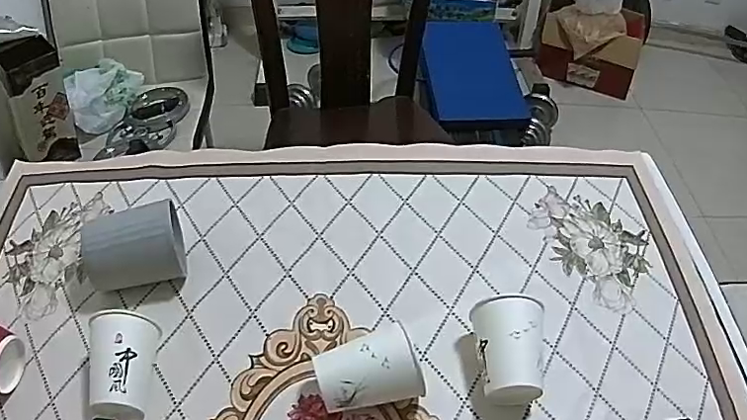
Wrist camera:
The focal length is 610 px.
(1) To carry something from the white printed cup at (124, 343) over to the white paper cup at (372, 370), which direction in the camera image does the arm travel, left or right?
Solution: Right
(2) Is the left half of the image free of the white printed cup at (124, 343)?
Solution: No
